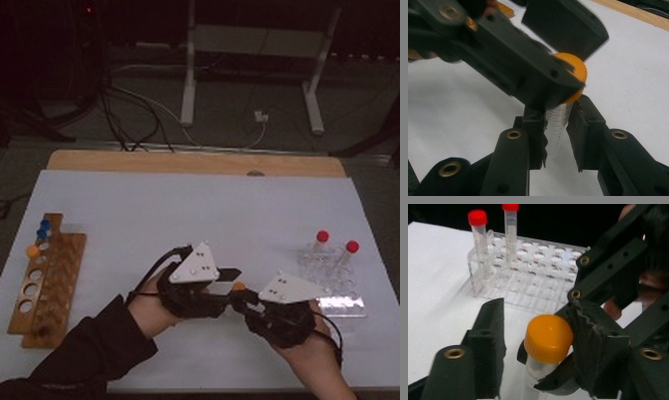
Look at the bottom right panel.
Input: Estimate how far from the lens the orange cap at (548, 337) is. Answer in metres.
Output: Approximately 0.098 metres.
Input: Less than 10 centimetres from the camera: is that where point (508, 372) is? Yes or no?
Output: no
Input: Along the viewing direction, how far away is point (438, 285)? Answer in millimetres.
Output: The depth is 356 millimetres.
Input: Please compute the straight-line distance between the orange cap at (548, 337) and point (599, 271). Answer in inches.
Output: roughly 2.2 inches
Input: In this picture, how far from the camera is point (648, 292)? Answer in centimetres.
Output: 15.6 centimetres from the camera.
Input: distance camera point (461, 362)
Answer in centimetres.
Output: Looks like 6.4 centimetres.
